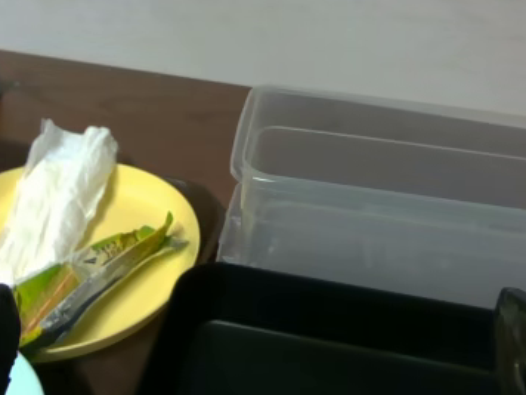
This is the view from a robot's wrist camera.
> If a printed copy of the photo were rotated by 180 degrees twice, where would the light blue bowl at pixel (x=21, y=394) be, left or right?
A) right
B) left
B) left
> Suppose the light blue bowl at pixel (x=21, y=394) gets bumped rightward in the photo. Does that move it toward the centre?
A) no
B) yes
B) yes
